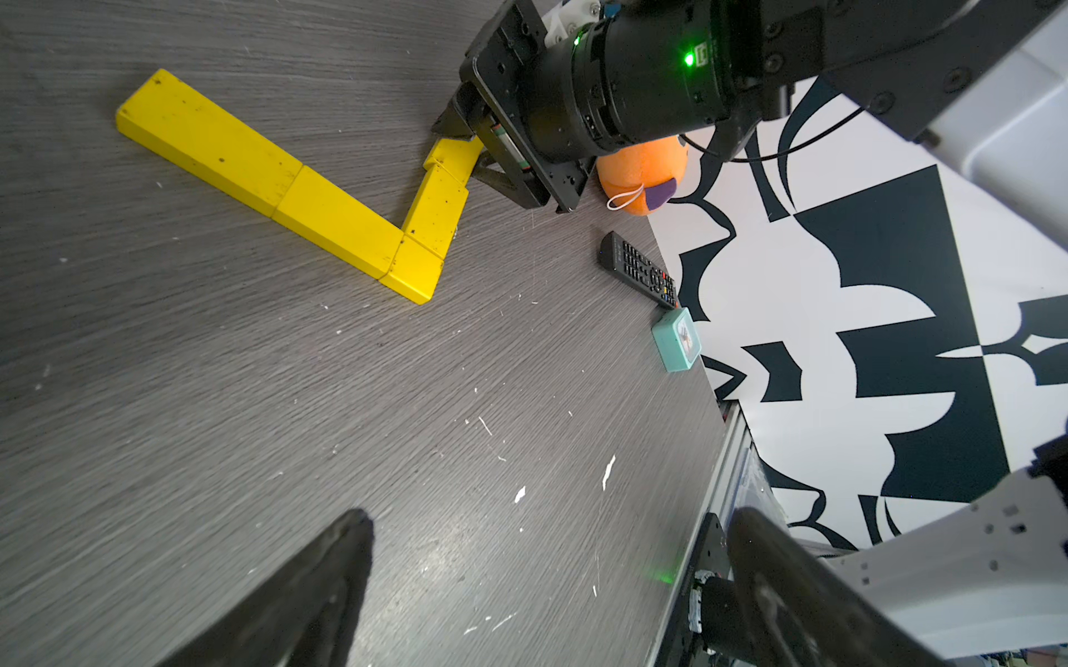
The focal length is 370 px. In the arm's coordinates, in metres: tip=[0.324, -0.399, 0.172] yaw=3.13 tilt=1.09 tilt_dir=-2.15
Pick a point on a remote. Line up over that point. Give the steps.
Remote: pixel (638, 269)
Spot straight below the gripper: (336, 504)
Gap right in the picture ≈ 0.287 m
Gap up in the picture ≈ 0.228 m
Picture right, in the arm's axes = (cos(yaw), sin(yaw)) = (cos(3.13), sin(3.13)) = (-1.000, 0.012)
Picture up, in the arm's axes = (-sin(yaw), cos(yaw)) = (-0.012, -1.000)
Move = gap right × picture right + gap up × picture up = 0.287 × (-1.000, 0.012) + 0.228 × (-0.012, -1.000) = (-0.290, -0.225) m
Target = tip + move = (0.324, -0.399) + (-0.290, -0.225) = (0.034, -0.624) m
Distance to move = √((-0.290)² + (-0.225)²) = 0.367 m
Already lined up (within 0.02 m)? 0.367 ≥ 0.02, so no
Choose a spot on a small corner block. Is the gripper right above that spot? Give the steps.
Small corner block: pixel (413, 272)
Spot straight below the gripper: (336, 504)
Gap right in the picture ≈ 0.015 m
Gap up in the picture ≈ 0.124 m
Picture right, in the arm's axes = (cos(yaw), sin(yaw)) = (cos(3.13), sin(3.13)) = (-1.000, 0.012)
Picture up, in the arm's axes = (-sin(yaw), cos(yaw)) = (-0.012, -1.000)
Move = gap right × picture right + gap up × picture up = 0.015 × (-1.000, 0.012) + 0.124 × (-0.012, -1.000) = (-0.016, -0.124) m
Target = tip + move = (0.324, -0.399) + (-0.016, -0.124) = (0.308, -0.523) m
Distance to move = √((-0.016)² + (-0.124)²) = 0.125 m
Lined up (within 0.02 m)? 0.125 ≥ 0.02, so no
